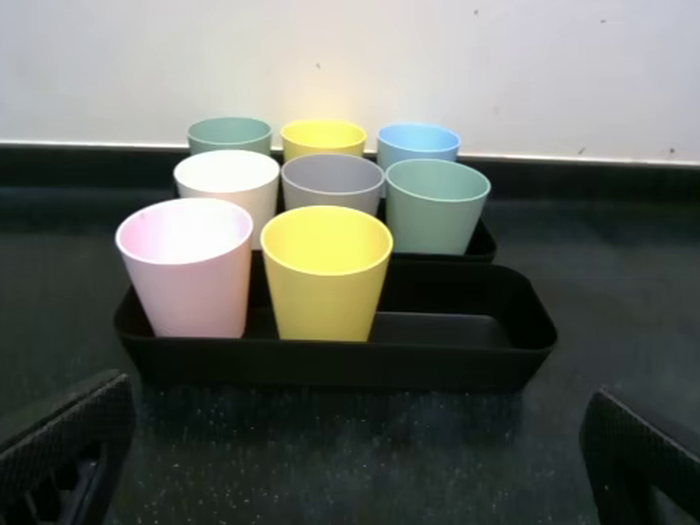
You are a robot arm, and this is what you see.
1. How far is the surface at (164, 238) from where the picture was taken?
~29.1 centimeters.
2. Estimate depth: the surface at (325, 476).
~24.2 centimeters.
3. Which one is more in the foreground, the surface at (92, 194) or the surface at (327, 400)?
The surface at (327, 400).
4. Kindly provide the distance between the surface at (204, 446) and the surface at (155, 178).
~31.9 centimeters.
5. Is the surface at (155, 178) in excess of 100 centimeters from the lens?
No.
6. Length of the straight line joining the surface at (193, 266) and the surface at (164, 238)?
~6.0 centimeters.
